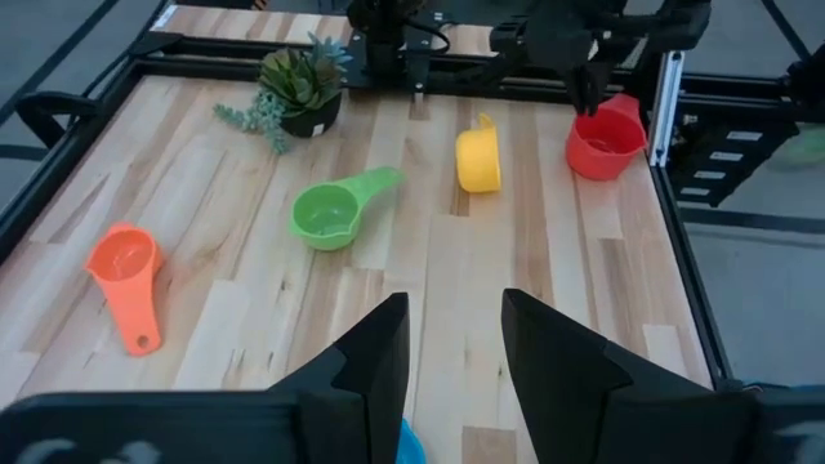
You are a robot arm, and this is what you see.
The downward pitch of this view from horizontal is 56 degrees.
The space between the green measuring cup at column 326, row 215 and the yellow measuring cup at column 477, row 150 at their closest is 6.5 cm.
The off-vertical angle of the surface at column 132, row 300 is 71 degrees.
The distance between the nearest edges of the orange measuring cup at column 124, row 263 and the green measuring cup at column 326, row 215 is 13.3 cm.
